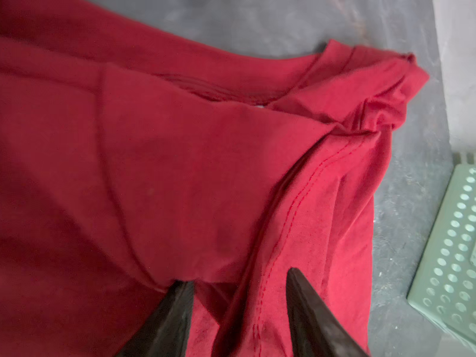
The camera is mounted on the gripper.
Prompt: vertical offset, wrist-cam image, gripper line to the red t-shirt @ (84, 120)
[A] down by 2.8 inches
[B] up by 2.8 inches
Response: [B] up by 2.8 inches

Prompt: Does the TCP fall short of the mint-green basket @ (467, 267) after 3 inches along its heading?
[A] No
[B] Yes
Response: [B] Yes

Prompt: Sideways move to line up with the mint-green basket, please.
[A] left by 12.4 inches
[B] right by 12.4 inches
Response: [B] right by 12.4 inches

Prompt: Which way should I jog the tool to line it up with the red t-shirt, left or right?
[A] right
[B] left
Response: [B] left

